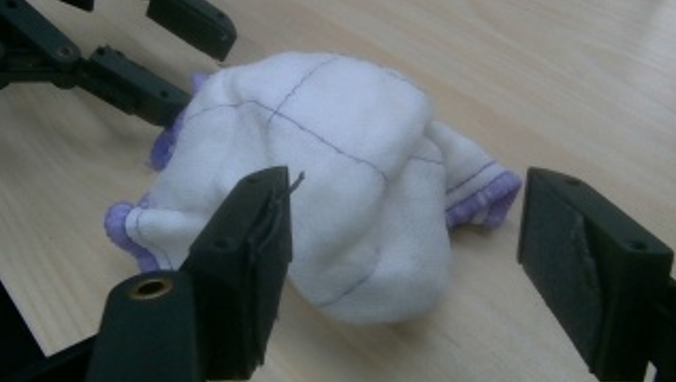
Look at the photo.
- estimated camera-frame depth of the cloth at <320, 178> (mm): 121
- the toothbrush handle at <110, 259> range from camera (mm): Can't see any toothbrush handle
